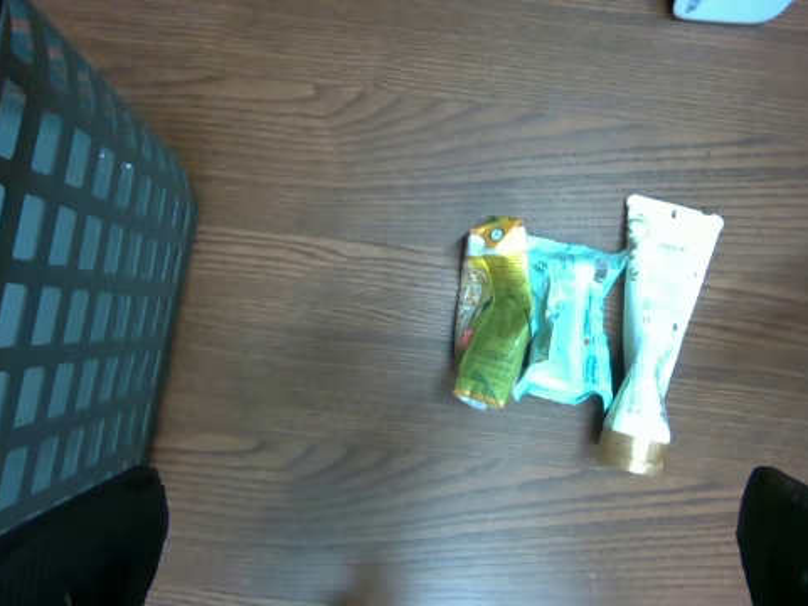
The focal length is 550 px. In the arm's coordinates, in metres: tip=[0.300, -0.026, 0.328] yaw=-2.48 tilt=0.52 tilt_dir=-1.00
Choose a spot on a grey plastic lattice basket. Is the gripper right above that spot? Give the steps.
Grey plastic lattice basket: pixel (49, 211)
Going straight down, the gripper lands at: (418, 374)
Offset right in the picture ≈ -0.160 m
Offset up in the picture ≈ 0.080 m
Picture right, in the arm's axes = (cos(yaw), sin(yaw)) = (cos(-2.48), sin(-2.48)) = (-0.789, -0.614)
Picture up, in the arm's axes = (-sin(yaw), cos(yaw)) = (0.614, -0.789)
Move = offset right · picture right + offset up · picture up = -0.160 · (-0.789, -0.614) + 0.080 · (0.614, -0.789) = (0.175, 0.035) m
New position = tip + move = (0.300, -0.026) + (0.175, 0.035) = (0.475, 0.009) m
Distance to move = √(0.175² + 0.035²) = 0.178 m
Lined up (within 0.02 m)? 0.178 ≥ 0.02, so no
